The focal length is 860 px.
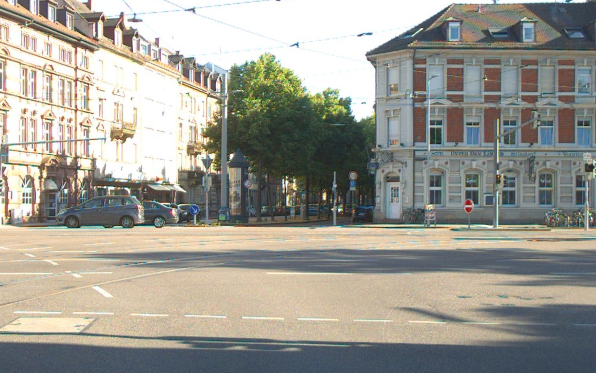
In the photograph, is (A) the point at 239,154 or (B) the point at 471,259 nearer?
(B) the point at 471,259

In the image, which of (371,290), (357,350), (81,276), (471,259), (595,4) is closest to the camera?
(357,350)

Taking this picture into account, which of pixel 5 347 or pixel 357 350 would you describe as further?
pixel 357 350

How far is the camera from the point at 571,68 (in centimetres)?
5977

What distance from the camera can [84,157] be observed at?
240 feet

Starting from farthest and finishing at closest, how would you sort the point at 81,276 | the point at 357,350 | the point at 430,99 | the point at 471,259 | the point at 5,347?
the point at 430,99 → the point at 471,259 → the point at 81,276 → the point at 357,350 → the point at 5,347

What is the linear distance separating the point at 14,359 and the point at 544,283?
10.7 m

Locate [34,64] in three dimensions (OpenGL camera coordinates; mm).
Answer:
(-20210, 8990, -65216)

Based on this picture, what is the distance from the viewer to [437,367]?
7.96 metres

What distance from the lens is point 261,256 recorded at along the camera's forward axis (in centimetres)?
2097

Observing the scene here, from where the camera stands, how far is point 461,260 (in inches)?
821

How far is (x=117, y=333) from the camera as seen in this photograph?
9.10 metres

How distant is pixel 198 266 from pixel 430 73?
43.5m

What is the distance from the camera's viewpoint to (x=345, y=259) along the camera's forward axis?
66.1 feet

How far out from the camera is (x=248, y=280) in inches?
597

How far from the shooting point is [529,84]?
5950 cm

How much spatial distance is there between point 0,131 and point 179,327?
166 feet

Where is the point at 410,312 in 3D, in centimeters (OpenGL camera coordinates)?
(148, -159, -1163)

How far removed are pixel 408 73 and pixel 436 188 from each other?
7.58 m

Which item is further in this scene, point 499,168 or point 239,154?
point 239,154

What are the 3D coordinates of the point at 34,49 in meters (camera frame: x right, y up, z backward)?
(-20.30, 10.11, -65.53)

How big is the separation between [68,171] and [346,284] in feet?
194

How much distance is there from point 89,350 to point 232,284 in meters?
6.56
